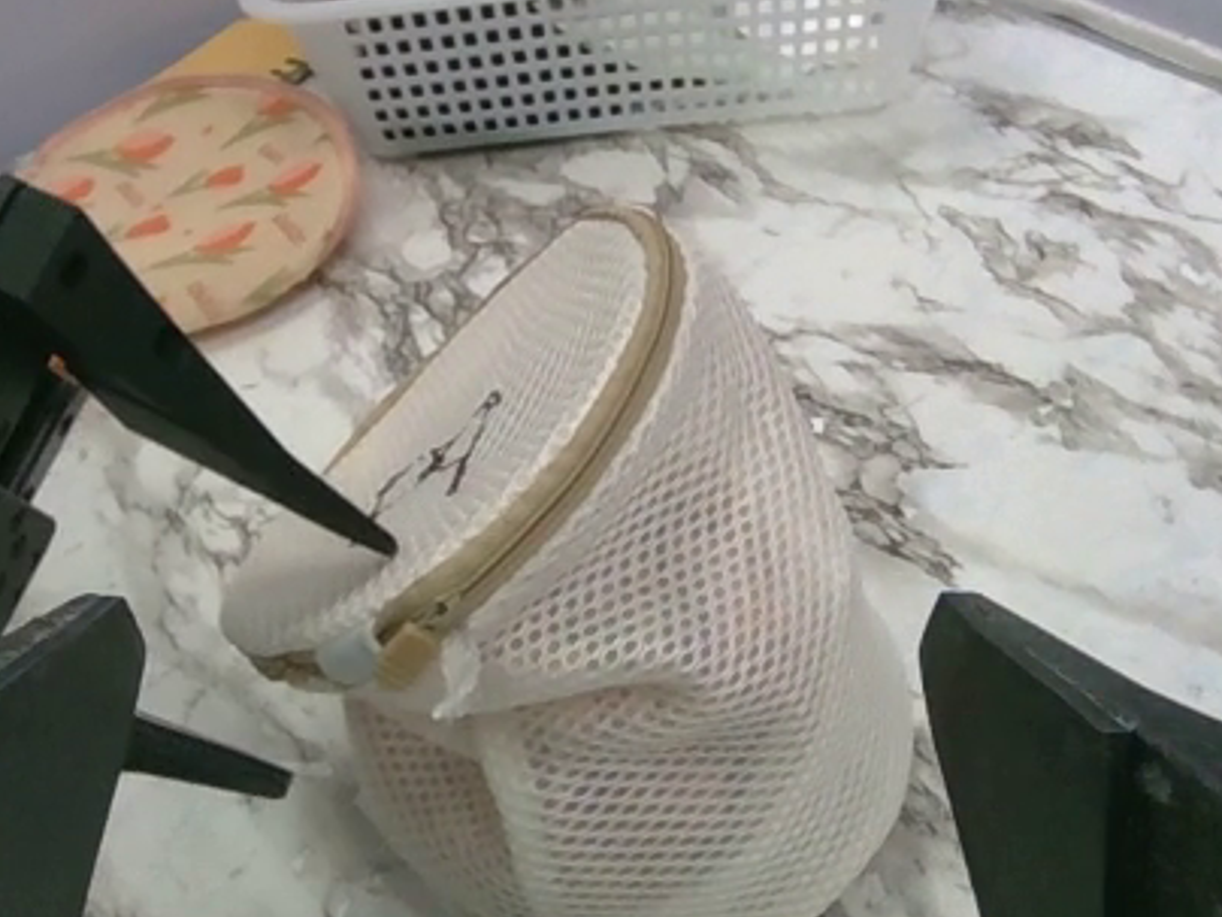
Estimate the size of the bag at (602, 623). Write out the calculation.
True size: about 18.5 cm
Endpoints: (413, 378), (824, 909)
Size in the image = sqrt((824 - 413)^2 + (909 - 378)^2) = 671 px
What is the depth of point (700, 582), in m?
0.302
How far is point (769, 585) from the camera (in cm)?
30.9
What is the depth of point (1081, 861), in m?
0.104
